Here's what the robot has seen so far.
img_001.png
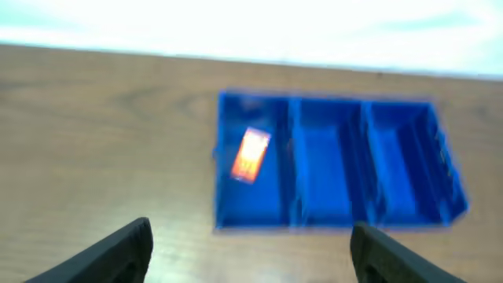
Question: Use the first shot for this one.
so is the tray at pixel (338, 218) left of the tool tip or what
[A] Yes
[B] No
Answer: B

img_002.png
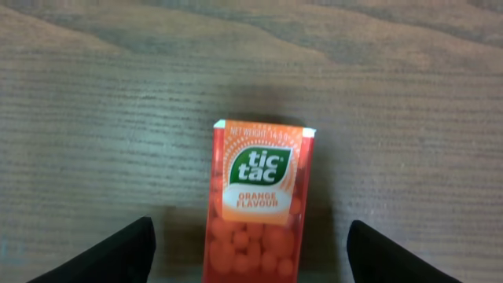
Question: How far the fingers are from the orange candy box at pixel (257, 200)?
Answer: 17 mm

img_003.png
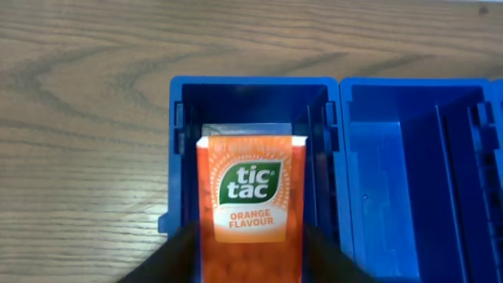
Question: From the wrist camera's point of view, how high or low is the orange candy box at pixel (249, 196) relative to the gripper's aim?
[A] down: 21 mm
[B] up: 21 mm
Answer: B

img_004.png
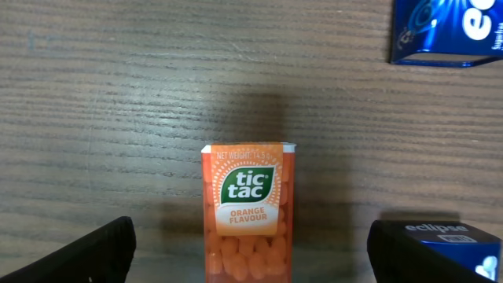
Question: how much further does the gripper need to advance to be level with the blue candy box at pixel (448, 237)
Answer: 10 mm

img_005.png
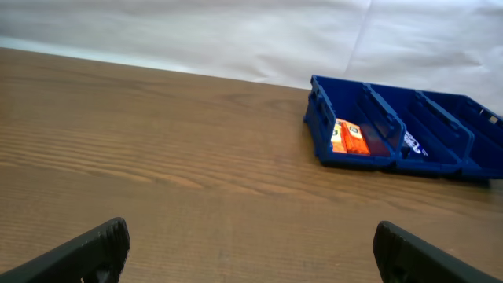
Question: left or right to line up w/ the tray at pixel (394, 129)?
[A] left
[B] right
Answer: B

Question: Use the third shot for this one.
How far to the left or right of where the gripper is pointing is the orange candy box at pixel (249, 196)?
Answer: Right: 1 mm

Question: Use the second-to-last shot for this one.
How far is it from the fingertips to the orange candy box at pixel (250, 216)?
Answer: 8 mm

